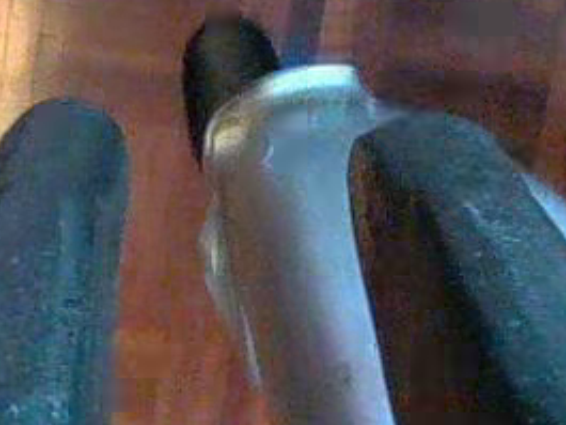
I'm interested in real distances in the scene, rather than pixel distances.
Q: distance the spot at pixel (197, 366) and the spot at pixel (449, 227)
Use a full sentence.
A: A straight line from the spot at pixel (197, 366) to the spot at pixel (449, 227) would be 0.635 m long.
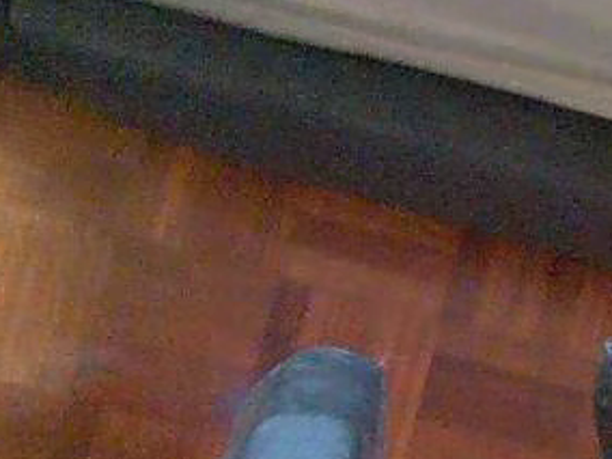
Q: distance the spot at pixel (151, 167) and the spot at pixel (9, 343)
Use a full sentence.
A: A straight line from the spot at pixel (151, 167) to the spot at pixel (9, 343) would be 0.177 m long.
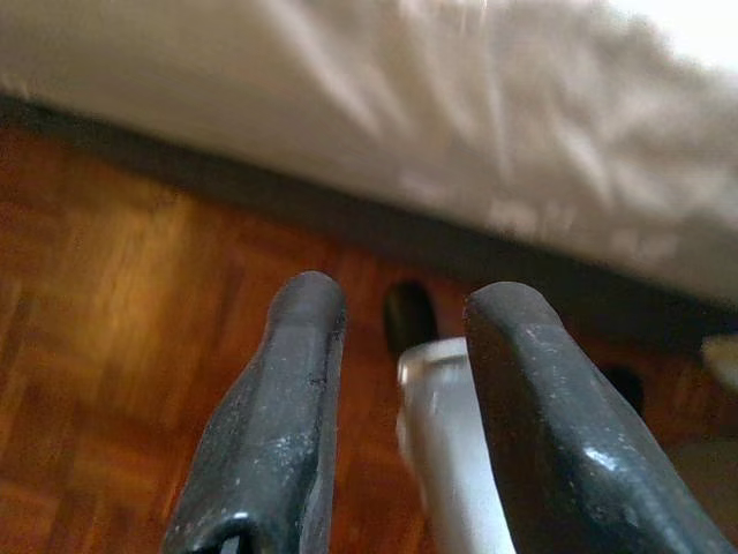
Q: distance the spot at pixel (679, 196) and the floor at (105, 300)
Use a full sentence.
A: A straight line from the spot at pixel (679, 196) to the floor at (105, 300) would be 0.707 m long.
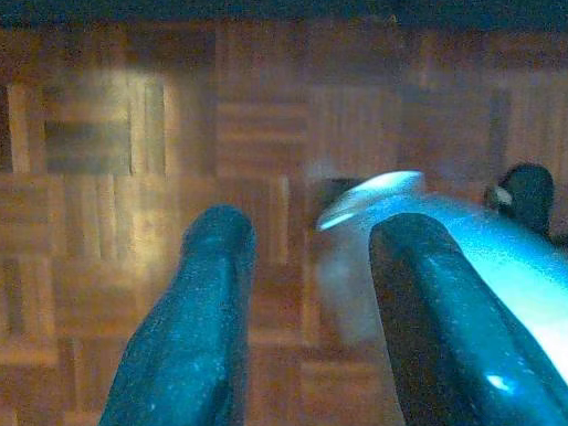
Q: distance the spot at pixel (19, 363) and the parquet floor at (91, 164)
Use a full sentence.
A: A straight line from the spot at pixel (19, 363) to the parquet floor at (91, 164) would be 0.338 m long.
